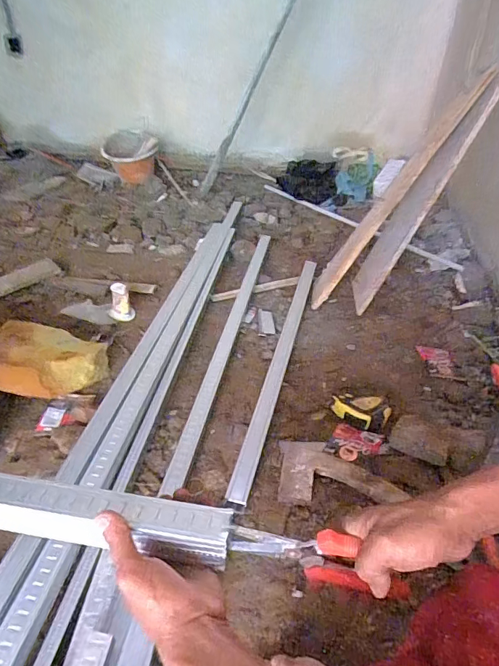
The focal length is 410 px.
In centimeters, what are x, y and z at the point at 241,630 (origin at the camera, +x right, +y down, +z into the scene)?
(-1.1, 39.3, 54.2)

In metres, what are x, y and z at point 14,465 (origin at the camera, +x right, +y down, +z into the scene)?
(-0.425, 0.240, 0.743)

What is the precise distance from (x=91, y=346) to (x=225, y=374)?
298 mm

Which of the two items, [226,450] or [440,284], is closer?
[226,450]

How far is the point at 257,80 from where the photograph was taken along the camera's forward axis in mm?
1448

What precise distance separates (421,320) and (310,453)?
1.946 ft

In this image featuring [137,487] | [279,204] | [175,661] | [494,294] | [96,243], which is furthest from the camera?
[279,204]

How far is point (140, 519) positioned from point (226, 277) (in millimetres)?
944

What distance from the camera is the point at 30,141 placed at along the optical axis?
1913 mm

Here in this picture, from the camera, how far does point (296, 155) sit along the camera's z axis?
1.945m

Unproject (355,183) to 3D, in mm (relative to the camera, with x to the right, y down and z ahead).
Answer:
(445, -632, 1731)

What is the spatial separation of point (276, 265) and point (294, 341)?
0.407 meters

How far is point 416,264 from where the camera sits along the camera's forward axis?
4.390ft

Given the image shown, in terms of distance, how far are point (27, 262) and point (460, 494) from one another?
1.383 m

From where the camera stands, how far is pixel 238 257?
1331 millimetres

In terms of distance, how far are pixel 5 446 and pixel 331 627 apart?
63.5cm

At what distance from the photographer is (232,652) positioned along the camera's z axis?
0.278 m

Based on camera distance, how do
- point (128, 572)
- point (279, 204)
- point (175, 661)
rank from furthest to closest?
point (279, 204), point (128, 572), point (175, 661)

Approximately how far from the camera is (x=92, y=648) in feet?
1.542

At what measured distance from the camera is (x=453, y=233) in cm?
144.2

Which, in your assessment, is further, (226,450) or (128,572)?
(226,450)

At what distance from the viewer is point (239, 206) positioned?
158.1cm

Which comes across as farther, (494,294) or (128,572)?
(494,294)
